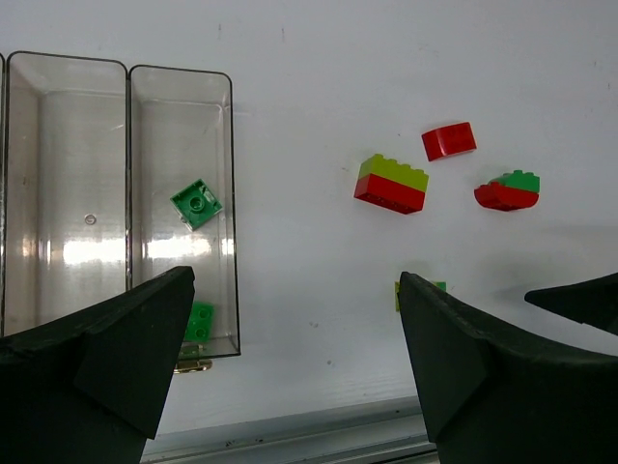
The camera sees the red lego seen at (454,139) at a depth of 0.414 m.
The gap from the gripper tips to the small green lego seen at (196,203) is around 0.217 m.
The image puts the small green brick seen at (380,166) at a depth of 0.371 m.
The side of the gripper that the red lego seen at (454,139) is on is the right.
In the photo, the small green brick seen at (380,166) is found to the right of the gripper.
